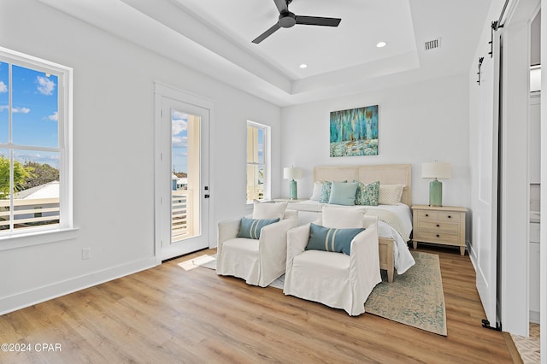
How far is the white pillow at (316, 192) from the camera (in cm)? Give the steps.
Edge pixels: (319, 181), (314, 200)
True size ~ 40.0 cm
Size in the image = sqrt((319 - 314)**2 + (200 - 181)**2) = 20 px
Focal length ~ 270 px
Depth = focal length * true size / size in the image = 270 * 40.0 / 20 = 540.0 cm
